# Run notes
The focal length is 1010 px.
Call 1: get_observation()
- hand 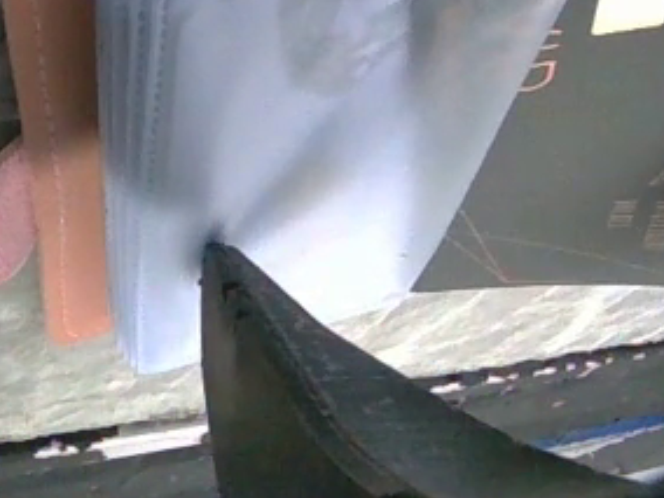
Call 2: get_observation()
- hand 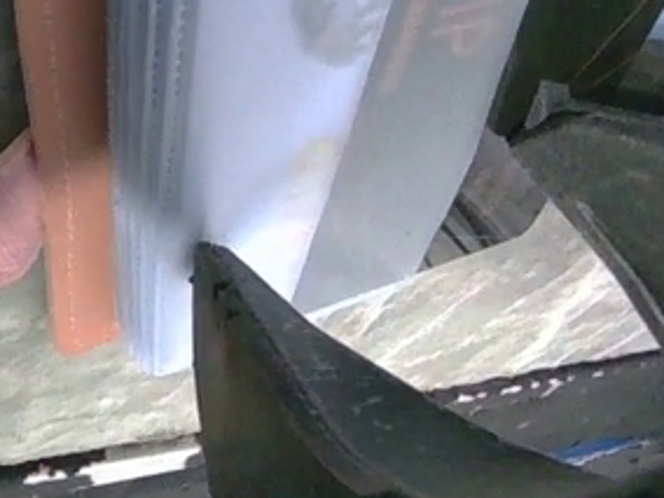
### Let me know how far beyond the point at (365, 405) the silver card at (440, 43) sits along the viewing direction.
Just about 0.045m.

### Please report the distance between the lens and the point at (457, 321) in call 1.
The camera is 0.265m from the point at (457, 321) in call 1.

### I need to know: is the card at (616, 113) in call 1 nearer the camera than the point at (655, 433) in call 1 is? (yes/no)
yes

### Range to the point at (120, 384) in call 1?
I'd estimate 0.215m.

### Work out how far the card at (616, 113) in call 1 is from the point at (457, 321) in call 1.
They're about 0.119m apart.

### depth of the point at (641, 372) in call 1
Estimated at 0.374m.

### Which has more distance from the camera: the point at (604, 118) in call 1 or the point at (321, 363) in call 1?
The point at (604, 118) in call 1 is further away.

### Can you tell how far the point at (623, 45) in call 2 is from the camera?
About 0.162m.

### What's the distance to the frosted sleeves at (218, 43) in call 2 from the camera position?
0.113m or so.

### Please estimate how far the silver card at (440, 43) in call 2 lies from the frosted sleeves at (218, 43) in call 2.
My estimate is 0.035m.

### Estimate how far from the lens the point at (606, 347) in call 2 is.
Roughly 0.346m from the viewpoint.

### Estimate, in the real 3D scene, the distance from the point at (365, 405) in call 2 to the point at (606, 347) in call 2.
About 0.267m apart.

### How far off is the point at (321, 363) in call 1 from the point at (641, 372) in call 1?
About 0.292m, straight-line.

